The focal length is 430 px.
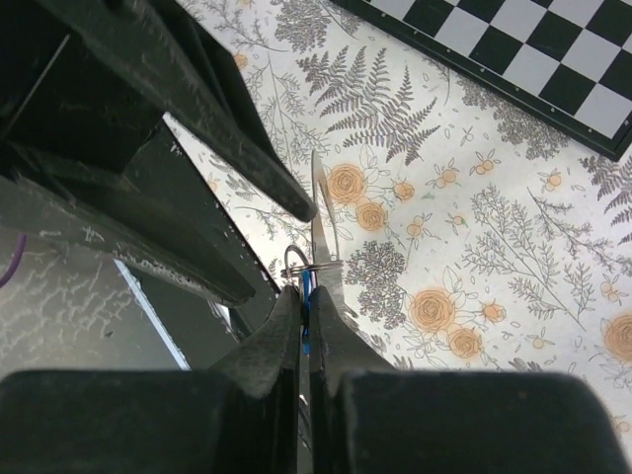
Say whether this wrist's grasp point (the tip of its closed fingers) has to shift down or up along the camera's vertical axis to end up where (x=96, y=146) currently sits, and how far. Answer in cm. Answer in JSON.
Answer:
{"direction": "up", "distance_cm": 5.3}

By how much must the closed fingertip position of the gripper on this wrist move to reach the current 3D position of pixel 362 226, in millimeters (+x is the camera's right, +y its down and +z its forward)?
(49, -30, 268)

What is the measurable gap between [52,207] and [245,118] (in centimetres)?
6.9

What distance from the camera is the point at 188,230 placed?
0.513 ft

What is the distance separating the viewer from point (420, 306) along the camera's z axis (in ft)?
1.325

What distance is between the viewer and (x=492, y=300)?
0.395 meters

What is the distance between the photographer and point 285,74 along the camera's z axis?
0.438 metres

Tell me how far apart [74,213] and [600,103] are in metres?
0.419

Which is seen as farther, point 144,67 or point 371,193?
point 371,193

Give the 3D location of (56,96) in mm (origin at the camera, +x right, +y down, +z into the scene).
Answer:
(-82, -44, 132)

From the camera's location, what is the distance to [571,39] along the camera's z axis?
1.245 feet

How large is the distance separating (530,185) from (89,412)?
1.402 ft

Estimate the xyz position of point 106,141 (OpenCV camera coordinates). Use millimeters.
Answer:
(-77, -35, 155)

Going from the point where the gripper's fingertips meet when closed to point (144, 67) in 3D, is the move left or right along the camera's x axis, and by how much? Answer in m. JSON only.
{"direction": "left", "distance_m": 0.041}

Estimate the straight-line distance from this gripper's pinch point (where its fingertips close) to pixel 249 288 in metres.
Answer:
0.020

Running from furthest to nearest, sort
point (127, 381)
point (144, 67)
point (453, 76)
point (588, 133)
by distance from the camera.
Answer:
point (453, 76)
point (588, 133)
point (144, 67)
point (127, 381)

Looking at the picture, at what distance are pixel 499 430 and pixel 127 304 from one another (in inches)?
18.50

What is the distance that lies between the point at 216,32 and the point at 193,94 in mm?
389

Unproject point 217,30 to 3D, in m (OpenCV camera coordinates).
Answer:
(-0.105, -0.220, 0.453)

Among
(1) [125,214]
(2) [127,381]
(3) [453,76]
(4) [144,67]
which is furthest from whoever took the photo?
(3) [453,76]

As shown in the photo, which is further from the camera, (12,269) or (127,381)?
(12,269)

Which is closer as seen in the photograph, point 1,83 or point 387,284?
point 1,83

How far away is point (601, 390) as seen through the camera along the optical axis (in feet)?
1.235

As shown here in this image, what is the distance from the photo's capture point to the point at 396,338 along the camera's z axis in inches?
15.96

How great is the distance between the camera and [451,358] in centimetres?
39.7

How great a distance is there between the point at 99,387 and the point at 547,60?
1.464ft

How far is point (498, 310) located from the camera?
393 millimetres
